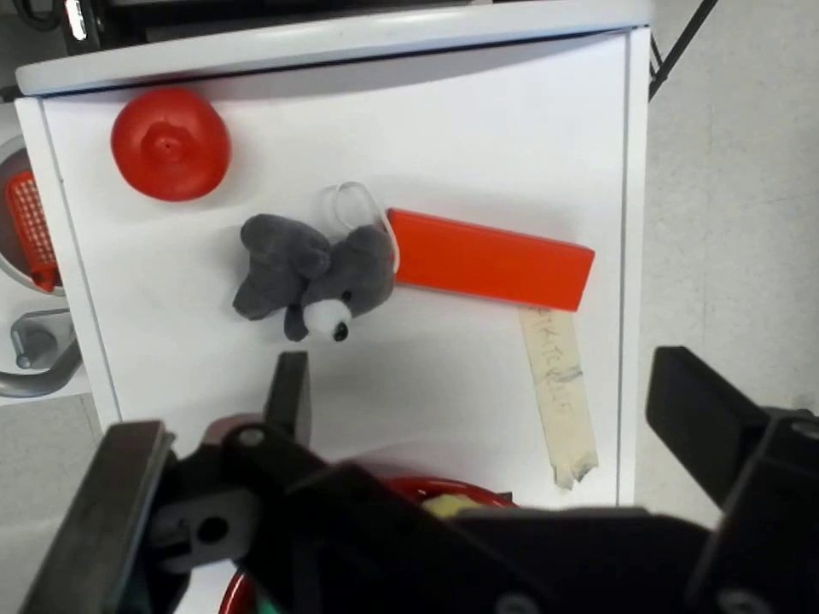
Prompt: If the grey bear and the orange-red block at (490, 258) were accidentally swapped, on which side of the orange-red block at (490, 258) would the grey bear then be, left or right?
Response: Right

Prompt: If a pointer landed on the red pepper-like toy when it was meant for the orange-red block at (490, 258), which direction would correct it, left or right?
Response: Right

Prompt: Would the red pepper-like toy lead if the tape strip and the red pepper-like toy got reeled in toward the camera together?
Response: Yes

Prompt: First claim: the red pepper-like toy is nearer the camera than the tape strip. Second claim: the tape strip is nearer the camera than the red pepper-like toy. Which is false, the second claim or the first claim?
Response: The second claim

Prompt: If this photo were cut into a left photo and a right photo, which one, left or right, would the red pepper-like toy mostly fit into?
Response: Left

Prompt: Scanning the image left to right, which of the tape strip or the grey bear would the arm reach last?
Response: The tape strip

